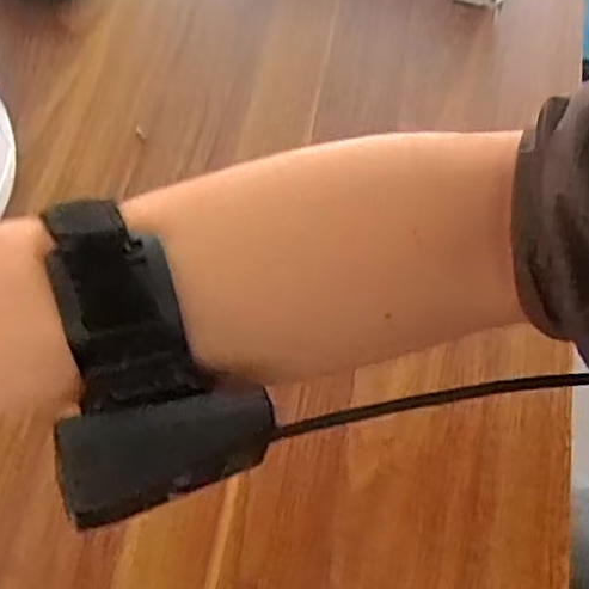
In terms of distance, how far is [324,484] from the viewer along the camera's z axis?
387 mm

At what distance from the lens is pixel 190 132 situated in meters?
0.550

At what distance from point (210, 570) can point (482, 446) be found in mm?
154

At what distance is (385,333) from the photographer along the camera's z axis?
28.4 cm

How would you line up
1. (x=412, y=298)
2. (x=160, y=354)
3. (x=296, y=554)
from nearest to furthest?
(x=160, y=354)
(x=412, y=298)
(x=296, y=554)

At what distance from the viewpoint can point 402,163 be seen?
0.881ft

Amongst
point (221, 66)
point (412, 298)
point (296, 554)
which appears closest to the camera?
point (412, 298)

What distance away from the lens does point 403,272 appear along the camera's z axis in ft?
0.896

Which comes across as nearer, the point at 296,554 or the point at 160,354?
the point at 160,354

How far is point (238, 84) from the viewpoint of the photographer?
0.608 meters

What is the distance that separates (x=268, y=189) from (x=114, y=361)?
0.075 m

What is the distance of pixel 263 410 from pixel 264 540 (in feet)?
0.466

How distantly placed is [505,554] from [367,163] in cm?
21.5

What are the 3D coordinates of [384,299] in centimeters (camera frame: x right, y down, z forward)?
(3.3, 0.2, 27.6)

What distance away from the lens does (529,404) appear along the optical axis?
0.403m

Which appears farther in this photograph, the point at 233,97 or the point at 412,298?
the point at 233,97

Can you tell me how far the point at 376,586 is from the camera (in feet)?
1.187

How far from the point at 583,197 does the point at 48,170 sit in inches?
15.57

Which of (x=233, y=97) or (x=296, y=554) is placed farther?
(x=233, y=97)

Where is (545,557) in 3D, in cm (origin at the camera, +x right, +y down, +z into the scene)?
(12.6, 13.1, 36.2)

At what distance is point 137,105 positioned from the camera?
0.555m

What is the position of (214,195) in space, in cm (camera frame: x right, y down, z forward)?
(-2.6, -3.2, 26.0)

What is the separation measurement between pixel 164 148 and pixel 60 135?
0.227ft
